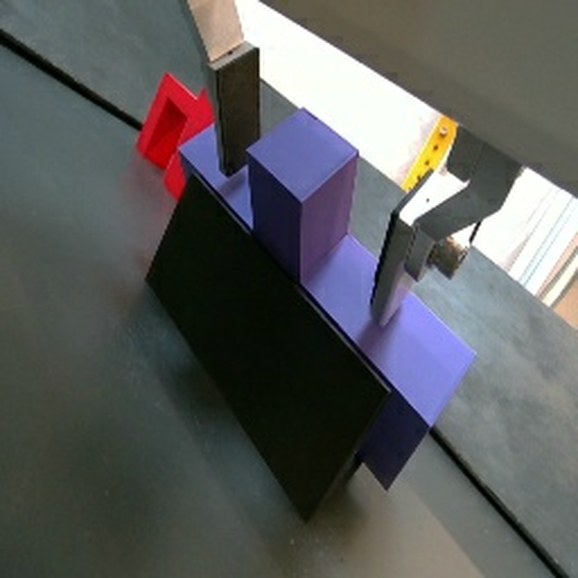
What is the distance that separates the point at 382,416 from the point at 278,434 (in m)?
0.041

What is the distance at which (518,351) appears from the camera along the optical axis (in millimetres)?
363

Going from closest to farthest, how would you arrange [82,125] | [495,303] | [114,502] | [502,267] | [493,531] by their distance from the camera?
[114,502], [493,531], [82,125], [495,303], [502,267]

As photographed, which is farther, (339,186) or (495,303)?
(495,303)

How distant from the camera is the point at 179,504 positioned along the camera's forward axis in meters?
0.101

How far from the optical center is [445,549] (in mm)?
185

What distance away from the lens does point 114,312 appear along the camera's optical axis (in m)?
0.145

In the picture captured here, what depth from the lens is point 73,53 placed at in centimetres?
36.2

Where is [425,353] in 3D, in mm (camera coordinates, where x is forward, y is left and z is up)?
(129, -53, -17)

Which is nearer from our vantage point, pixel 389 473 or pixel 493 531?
pixel 389 473

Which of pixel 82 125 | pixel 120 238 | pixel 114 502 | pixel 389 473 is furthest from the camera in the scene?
pixel 82 125

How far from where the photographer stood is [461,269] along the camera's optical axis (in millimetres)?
415

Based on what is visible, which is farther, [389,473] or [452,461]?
[452,461]

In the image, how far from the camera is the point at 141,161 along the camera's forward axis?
0.345m

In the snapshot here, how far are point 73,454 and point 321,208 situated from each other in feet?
0.315

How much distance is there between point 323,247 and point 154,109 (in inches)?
11.39

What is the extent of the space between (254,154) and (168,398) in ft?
0.244

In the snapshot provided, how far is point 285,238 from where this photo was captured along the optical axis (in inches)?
5.39

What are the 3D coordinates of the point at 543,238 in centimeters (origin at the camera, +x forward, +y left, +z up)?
(45.6, -34.0, 5.2)

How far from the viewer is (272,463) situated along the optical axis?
0.139 metres

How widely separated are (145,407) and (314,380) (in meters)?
0.060

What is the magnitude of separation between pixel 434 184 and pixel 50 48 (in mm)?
395

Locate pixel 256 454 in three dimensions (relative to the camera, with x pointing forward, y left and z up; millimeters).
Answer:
(140, 10, -49)
